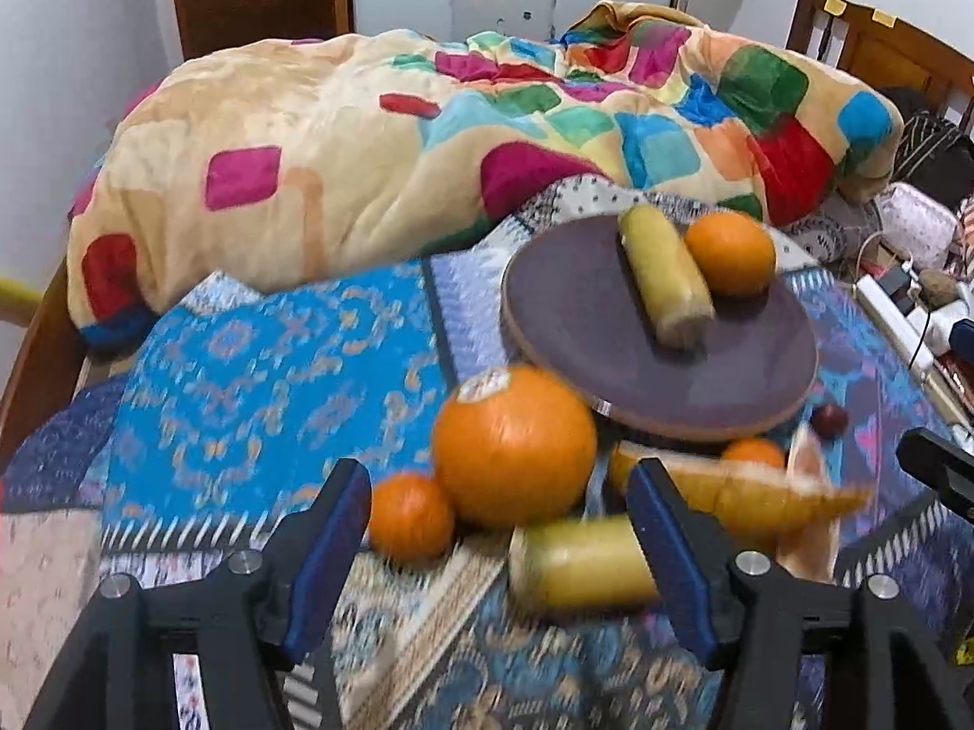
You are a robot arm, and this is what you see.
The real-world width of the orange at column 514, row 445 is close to 64 mm.
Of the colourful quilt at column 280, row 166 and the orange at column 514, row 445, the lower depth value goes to the orange.
